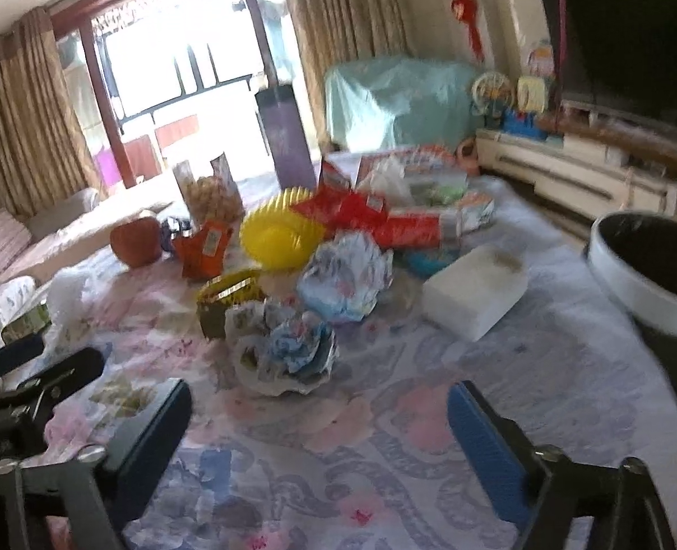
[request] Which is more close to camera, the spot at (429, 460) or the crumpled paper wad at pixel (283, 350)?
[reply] the spot at (429, 460)
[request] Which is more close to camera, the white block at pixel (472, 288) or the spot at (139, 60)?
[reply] the white block at pixel (472, 288)
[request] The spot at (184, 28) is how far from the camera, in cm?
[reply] 220.3 cm
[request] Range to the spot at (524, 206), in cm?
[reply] 34.4 cm
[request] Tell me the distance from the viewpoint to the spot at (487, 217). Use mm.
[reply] 321 mm
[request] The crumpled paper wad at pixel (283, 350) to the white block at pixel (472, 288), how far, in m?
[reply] 0.125 m
